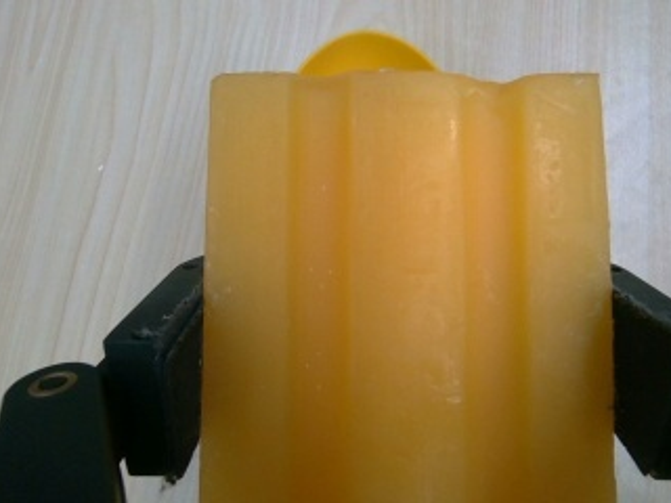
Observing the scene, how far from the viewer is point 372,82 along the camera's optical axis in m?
0.07

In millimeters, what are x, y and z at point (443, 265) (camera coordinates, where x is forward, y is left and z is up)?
(71, -17, -2)

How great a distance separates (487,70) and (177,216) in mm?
168

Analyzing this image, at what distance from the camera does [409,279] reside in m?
0.07

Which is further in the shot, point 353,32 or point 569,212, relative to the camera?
point 353,32

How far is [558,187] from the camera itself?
7.3cm

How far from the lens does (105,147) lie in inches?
9.47

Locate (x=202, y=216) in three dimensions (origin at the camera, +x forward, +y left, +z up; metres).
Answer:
(0.228, 0.066, 0.017)

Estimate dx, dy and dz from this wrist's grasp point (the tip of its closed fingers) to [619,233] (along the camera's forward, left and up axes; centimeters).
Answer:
(8.1, -11.1, 1.5)

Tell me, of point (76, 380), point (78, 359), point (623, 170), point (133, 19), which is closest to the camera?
point (76, 380)

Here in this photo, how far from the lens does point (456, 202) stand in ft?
0.24

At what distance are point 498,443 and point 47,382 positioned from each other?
0.07 meters

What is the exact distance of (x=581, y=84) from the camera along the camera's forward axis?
0.07m

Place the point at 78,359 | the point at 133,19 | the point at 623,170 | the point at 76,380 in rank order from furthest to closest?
the point at 133,19 → the point at 78,359 → the point at 623,170 → the point at 76,380

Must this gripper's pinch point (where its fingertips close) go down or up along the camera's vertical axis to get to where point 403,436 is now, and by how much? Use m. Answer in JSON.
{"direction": "down", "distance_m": 0.021}

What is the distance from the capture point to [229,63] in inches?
9.45

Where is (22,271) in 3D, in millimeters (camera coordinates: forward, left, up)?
(234, 158, -10)

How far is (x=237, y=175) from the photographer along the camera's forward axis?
0.249 ft

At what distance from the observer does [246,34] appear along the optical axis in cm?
24.2

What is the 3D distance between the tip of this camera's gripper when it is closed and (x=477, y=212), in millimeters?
43

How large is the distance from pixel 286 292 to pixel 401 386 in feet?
0.08

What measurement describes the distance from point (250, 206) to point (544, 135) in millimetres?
50

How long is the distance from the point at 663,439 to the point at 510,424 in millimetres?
22

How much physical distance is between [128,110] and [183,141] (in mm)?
37

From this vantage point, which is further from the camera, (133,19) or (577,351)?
(133,19)

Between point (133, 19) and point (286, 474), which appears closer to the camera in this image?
point (286, 474)

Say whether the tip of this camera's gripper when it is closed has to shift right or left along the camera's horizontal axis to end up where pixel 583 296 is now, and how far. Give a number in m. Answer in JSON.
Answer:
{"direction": "right", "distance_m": 0.026}
